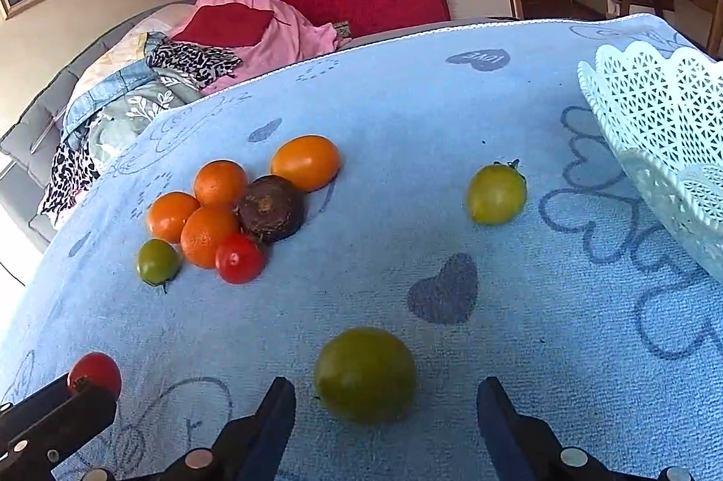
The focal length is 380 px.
Which way in the image, up or down, should the robot move the yellow-green tomato near (497, 193) to put it at the large green tomato near (366, 373)? Answer: down
With an aperture of 6.8 centimetres, is the gripper wide enough for the large green tomato near (366, 373)? (Y/N) Answer: Y
one word, left or right: which side of the yellow-green tomato near (497, 193) is the large green tomato near (366, 373) on in the picture? Answer: left
